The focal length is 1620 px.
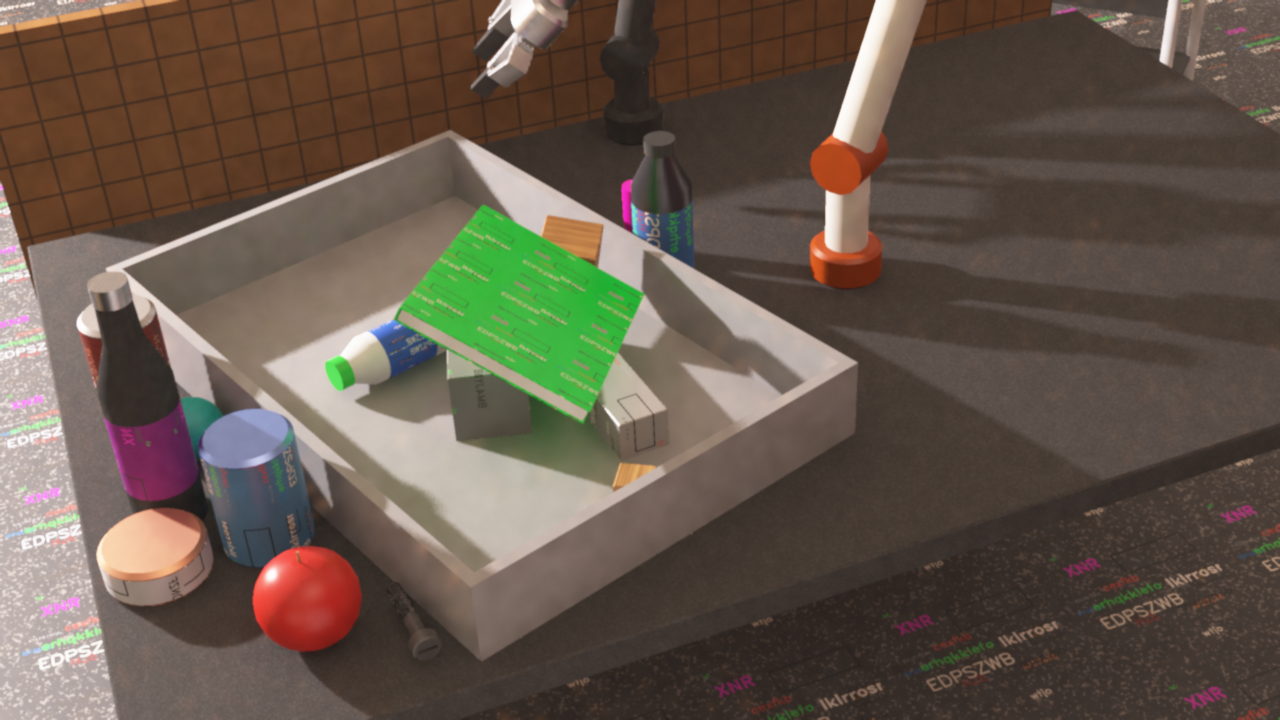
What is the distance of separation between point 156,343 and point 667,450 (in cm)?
45.1

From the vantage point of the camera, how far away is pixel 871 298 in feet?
5.185

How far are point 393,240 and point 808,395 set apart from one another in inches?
22.17

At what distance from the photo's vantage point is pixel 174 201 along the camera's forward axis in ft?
6.064

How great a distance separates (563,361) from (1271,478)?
1407 mm

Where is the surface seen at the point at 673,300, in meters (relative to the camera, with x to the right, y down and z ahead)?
(0.032, -0.056, 1.526)

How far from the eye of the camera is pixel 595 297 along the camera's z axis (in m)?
1.435

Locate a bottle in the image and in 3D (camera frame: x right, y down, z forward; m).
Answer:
(663,199), at (0.022, -0.151, 1.531)

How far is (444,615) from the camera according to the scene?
1.226 meters

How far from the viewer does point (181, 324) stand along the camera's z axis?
146.1 centimetres

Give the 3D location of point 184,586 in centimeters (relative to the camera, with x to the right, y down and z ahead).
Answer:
(-35.6, 17.7, 126.9)

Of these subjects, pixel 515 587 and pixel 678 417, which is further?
pixel 678 417

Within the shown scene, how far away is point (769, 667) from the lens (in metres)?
2.067

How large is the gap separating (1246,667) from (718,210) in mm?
917

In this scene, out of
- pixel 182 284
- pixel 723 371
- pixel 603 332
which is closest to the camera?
pixel 603 332

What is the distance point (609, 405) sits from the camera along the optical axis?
1388 mm

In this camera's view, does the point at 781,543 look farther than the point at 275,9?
No

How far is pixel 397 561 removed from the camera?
125.7 centimetres
